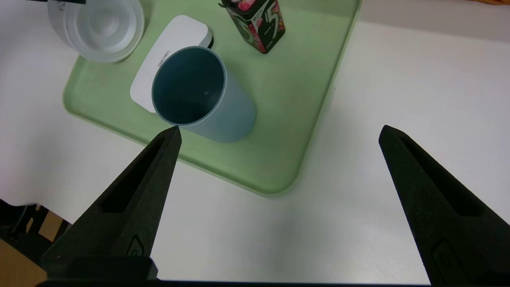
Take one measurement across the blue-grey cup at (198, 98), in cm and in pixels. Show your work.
Real span: about 10.8 cm
Edge pixels: (167, 59), (233, 141)
Span in pixels = sqrt((233 - 167)^2 + (141 - 59)^2) = 105 px
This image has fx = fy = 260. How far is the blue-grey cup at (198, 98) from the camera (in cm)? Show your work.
Depth = focal length * real span / span in pixels = 260 * 10.8 / 105 = 26.7 cm
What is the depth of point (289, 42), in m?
0.31
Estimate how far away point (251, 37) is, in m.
0.29
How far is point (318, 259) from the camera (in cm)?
26.5
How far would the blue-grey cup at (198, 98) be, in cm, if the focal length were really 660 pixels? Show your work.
Depth = focal length * real span / span in pixels = 660 * 10.8 / 105 = 67.9 cm
